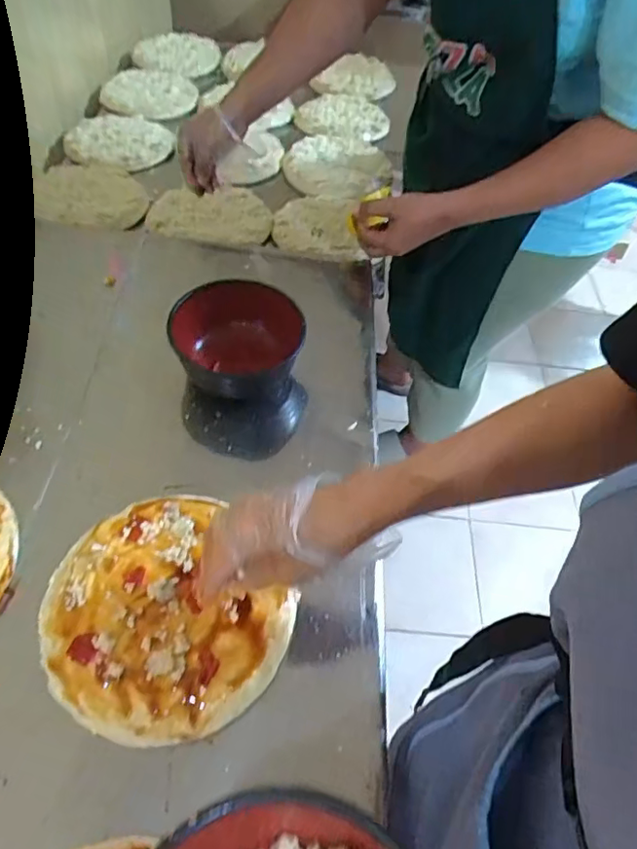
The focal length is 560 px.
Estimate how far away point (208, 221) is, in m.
0.903
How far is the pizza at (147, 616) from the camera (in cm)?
44.9
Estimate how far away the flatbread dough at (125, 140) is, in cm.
108.4
